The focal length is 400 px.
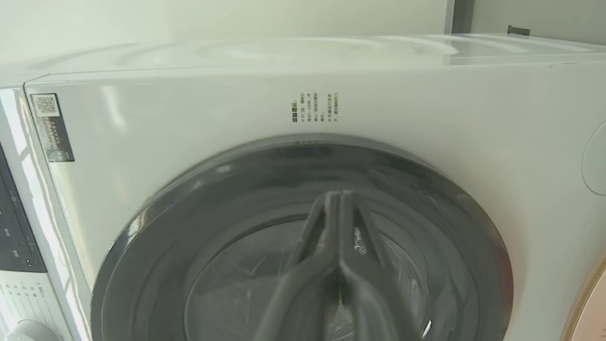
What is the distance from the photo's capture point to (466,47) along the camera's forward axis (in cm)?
57.9

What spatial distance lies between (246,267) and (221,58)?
256 mm

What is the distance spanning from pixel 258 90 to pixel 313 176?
0.328ft

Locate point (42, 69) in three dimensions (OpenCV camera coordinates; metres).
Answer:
(-0.291, -0.113, 0.493)

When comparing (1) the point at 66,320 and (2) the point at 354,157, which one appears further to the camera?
(1) the point at 66,320

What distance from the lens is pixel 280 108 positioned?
16.18 inches

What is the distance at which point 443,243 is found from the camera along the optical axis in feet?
1.416

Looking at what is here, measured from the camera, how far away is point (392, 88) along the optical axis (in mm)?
408

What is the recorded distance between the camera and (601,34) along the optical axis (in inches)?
22.51

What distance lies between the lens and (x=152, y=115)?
16.21 inches

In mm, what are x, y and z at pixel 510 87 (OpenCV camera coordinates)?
(223, -90, 407)

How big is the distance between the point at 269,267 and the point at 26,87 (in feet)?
0.991

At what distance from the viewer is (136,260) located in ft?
1.394

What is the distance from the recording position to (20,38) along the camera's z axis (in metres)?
1.012

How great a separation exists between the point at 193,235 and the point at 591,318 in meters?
0.483

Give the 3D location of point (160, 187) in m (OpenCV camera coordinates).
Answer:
(-0.146, 0.018, 0.435)

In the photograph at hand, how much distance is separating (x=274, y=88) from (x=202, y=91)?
0.069 meters

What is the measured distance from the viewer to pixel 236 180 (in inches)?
15.73

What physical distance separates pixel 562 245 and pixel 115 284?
52.7 centimetres
